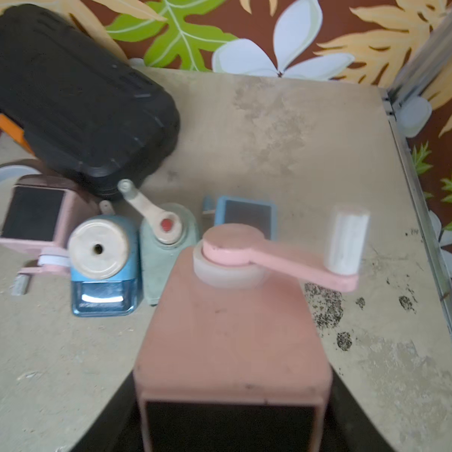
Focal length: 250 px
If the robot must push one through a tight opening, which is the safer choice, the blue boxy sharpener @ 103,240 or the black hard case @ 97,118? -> The blue boxy sharpener.
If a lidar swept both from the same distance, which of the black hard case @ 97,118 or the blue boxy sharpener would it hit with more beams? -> The black hard case.
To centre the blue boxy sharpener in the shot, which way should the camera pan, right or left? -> Left.
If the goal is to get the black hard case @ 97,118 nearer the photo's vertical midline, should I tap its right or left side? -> Left.
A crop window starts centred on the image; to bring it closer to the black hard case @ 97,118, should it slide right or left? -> Left.
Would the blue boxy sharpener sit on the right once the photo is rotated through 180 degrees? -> Yes.
